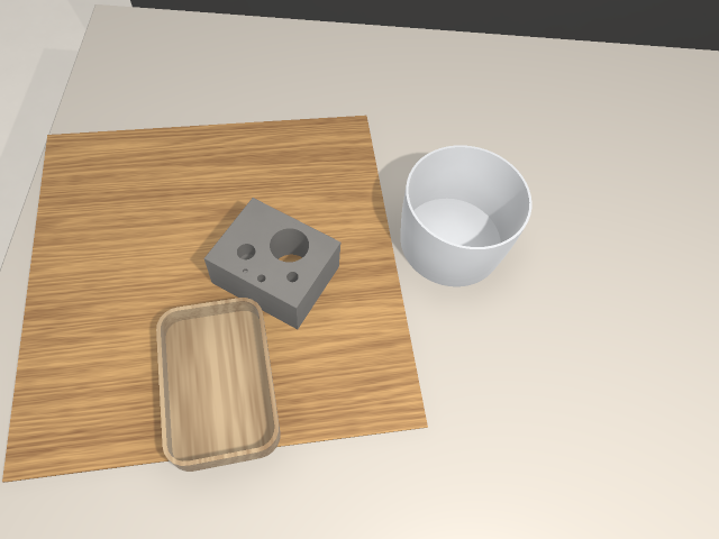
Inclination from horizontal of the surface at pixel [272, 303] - 90 deg
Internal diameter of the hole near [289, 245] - 1.4 inches
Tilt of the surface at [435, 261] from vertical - 4 deg
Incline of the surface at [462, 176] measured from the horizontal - 86 deg
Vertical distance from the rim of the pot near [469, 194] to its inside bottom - 3.1 inches
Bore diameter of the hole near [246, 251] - 0.7 inches
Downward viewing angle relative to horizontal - 61 deg
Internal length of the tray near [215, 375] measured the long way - 5.2 inches
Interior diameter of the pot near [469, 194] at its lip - 4.4 inches
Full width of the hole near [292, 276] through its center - 0.4 inches
